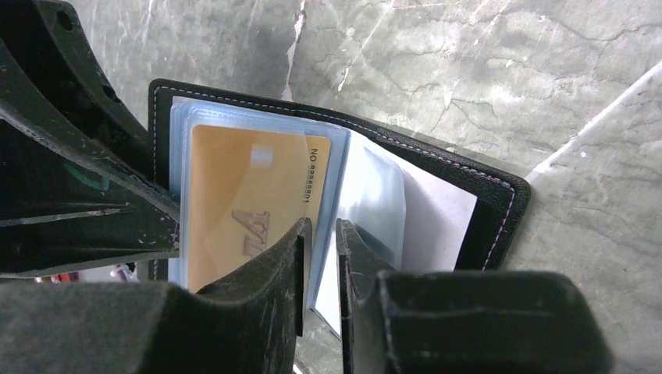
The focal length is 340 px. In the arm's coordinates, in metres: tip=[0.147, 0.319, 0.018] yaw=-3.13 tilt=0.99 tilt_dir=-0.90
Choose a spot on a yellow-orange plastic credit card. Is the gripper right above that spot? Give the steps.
Yellow-orange plastic credit card: at (241, 187)
Going straight down, the gripper lands at: (326, 227)
Offset right in the image ≈ -0.015 m
Offset up in the image ≈ 0.019 m
Image right, in the arm's axes = (cos(yaw), sin(yaw)) = (cos(-3.13), sin(-3.13)) = (-1.000, -0.012)
Image up, in the arm's axes = (-sin(yaw), cos(yaw)) = (0.012, -1.000)
Move = offset right × image right + offset up × image up = -0.015 × (-1.000, -0.012) + 0.019 × (0.012, -1.000) = (0.015, -0.019) m
Goal = tip + move = (0.147, 0.319) + (0.015, -0.019) = (0.162, 0.300) m
Length of the move = √(0.015² + (-0.019)²) = 0.024 m
Lined up (within 0.02 m)? 0.024 ≥ 0.02, so no
